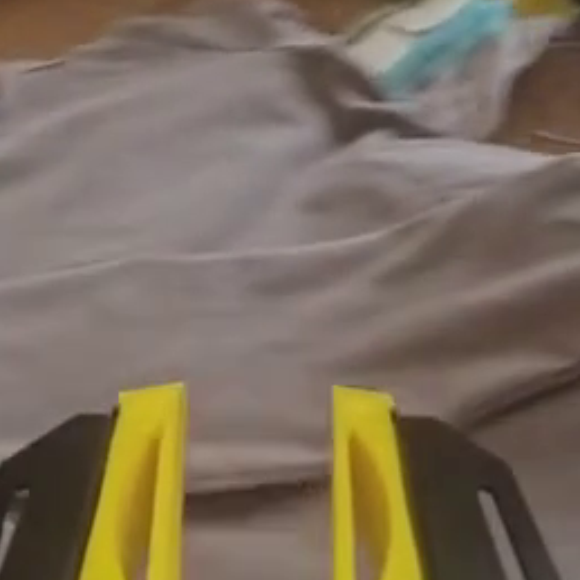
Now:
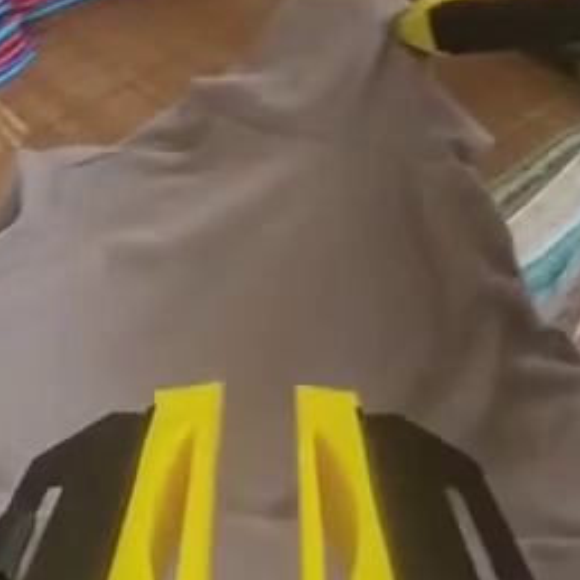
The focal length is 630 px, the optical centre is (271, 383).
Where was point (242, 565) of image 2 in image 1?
[168, 281]
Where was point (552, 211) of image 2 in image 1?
[362, 59]
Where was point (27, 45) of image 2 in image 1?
out of view
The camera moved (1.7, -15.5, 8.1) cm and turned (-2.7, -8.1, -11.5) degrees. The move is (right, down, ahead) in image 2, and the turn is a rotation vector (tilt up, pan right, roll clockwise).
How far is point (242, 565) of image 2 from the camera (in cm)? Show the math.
In image 1: (168, 281)
Lens distortion: small
Without the rotation = (168, 281) rotated by (2.7, 8.1, 11.5) degrees = (282, 242)
Parallax in y = 242 - 565 = -323 px
Pixels from centre = 242 - 383 = -141 px
Depth = (focal length * move down - pixels from centre * move ahead) / parallax = (630 * (-15.5) - (-141) * 8.1) / (-323) = (-9765 - (-1142.1)) / (-323) = -8622.9 / (-323) = 26.7 cm
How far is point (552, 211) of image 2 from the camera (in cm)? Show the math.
In image 1: (362, 59)
Lens distortion: too large to triangulate
Estimated depth: about 37.0 cm
